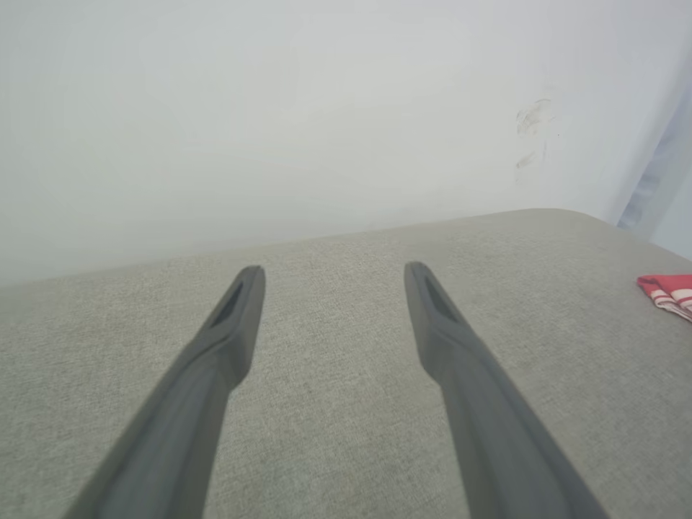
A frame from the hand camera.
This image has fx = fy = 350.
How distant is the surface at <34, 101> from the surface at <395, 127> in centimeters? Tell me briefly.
Best guess: 45.9 cm.

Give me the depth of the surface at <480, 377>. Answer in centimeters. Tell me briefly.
6.7 cm from the camera.

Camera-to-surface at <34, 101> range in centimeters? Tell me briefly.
The surface at <34, 101> sits about 36.8 cm away.

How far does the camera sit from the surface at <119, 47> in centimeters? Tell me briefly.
It's roughly 37.3 cm from the lens.

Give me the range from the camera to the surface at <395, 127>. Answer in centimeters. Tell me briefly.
It's about 55.9 cm away.

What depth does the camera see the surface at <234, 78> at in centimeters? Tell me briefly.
The depth is 43.3 cm.

